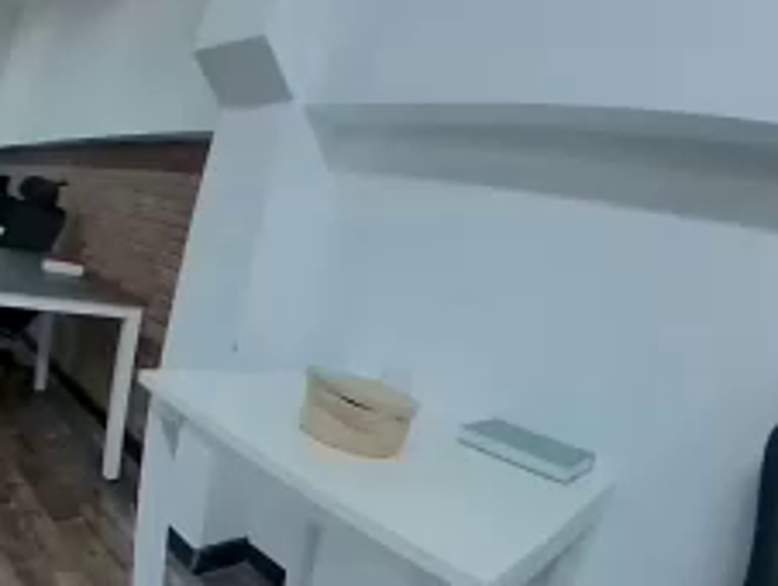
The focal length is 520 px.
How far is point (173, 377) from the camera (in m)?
0.981
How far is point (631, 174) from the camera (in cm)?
107.2
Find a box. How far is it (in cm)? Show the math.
Location: (359, 415)
Opposite edges: (305, 406), (409, 426)
Size in pixels = √((409 − 305)² + (426 − 406)²) = 106 px
Real size ≈ 18.2 cm
Depth = focal length × real size / size in pixels = 520 × 18.2 / 106 = 89.3 cm
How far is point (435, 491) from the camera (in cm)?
77.3
